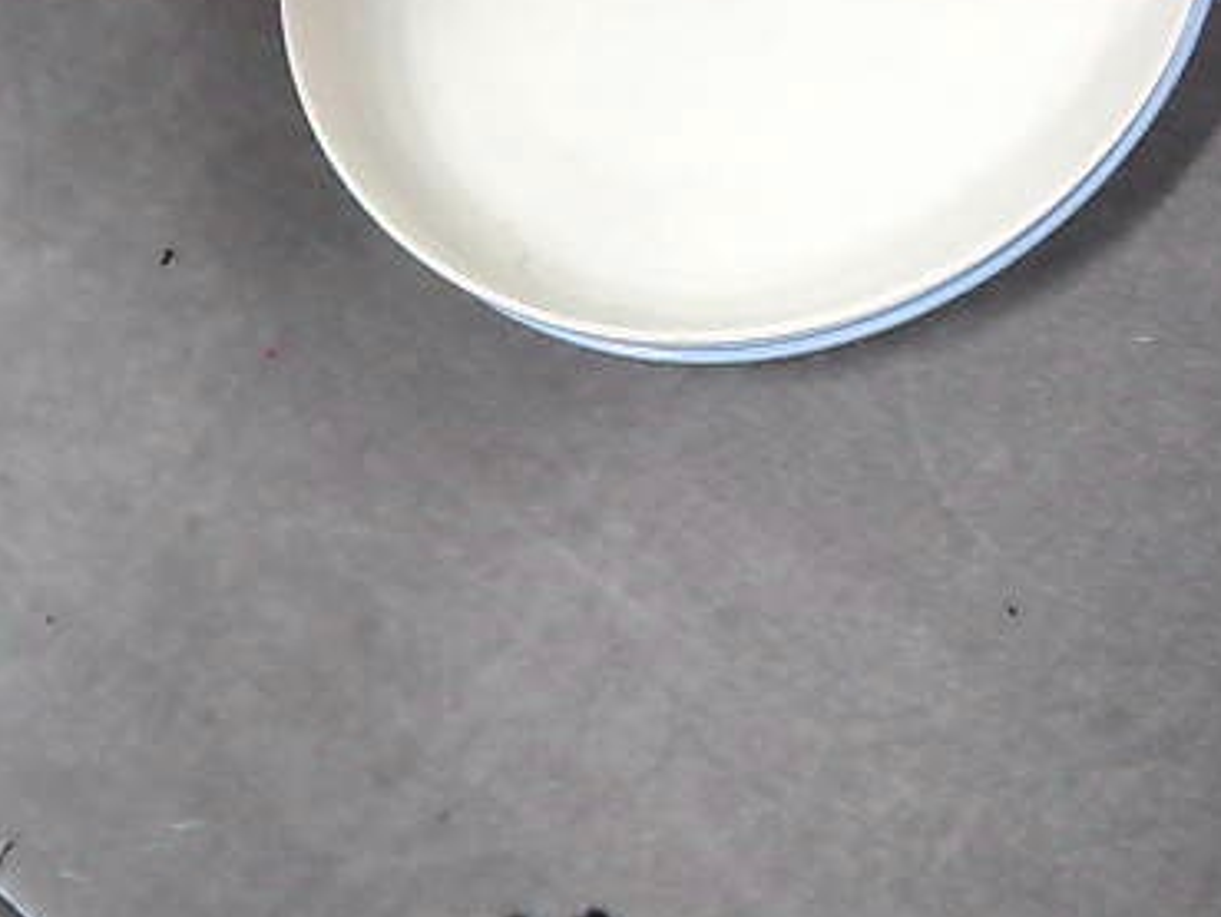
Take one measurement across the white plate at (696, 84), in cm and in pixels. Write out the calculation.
Physical span ≈ 18.7 cm
Edge pixels: (299, 89), (1166, 89)
Apparent span = 1166 − 299 = 867 px
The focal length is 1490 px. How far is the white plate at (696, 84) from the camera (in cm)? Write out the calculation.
Depth = focal length × physical span ÷ apparent span = 1490 × 18.7 ÷ 867 = 32.1 cm
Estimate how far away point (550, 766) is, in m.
0.332
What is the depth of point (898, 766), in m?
0.310
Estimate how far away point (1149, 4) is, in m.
0.313
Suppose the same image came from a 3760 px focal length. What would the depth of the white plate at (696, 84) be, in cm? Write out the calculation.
Depth = focal length × physical span ÷ apparent span = 3760 × 18.7 ÷ 867 = 81.1 cm
